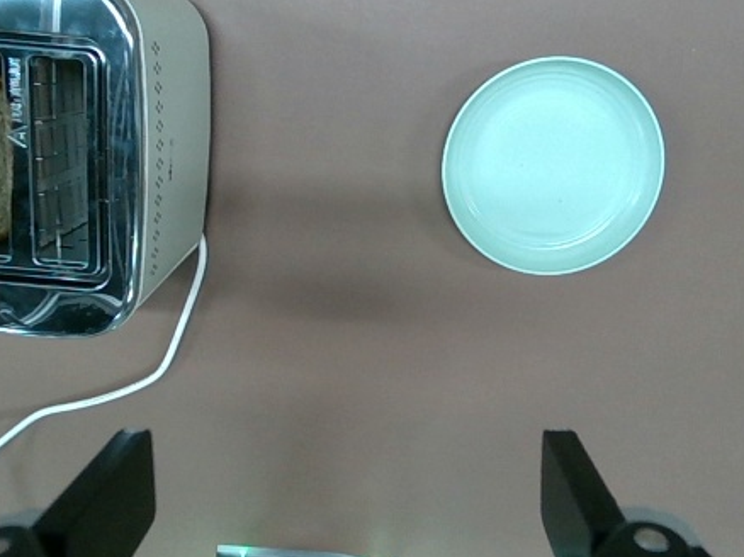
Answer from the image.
Would turning the camera to the left make the silver toaster drift toward the edge of the frame?
No
Which side edge of the image, right or left, would the silver toaster reach if pushed sideways along the longest route out?
Right
